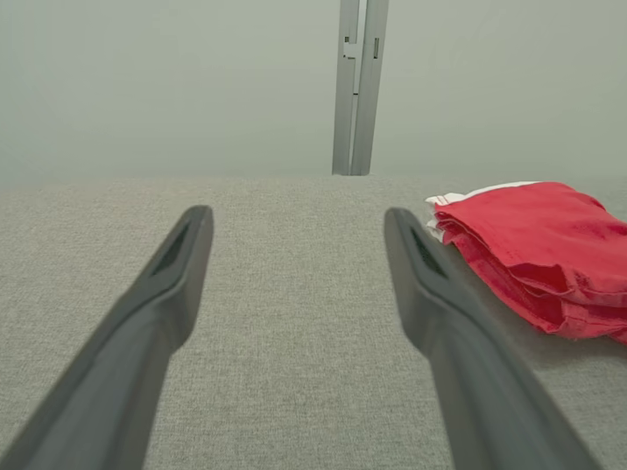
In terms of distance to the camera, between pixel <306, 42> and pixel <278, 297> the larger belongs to pixel <306, 42>.
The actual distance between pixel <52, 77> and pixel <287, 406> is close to 29.5 inches.
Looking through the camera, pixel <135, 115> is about 30.1 inches away.
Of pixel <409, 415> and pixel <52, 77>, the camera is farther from pixel <52, 77>.
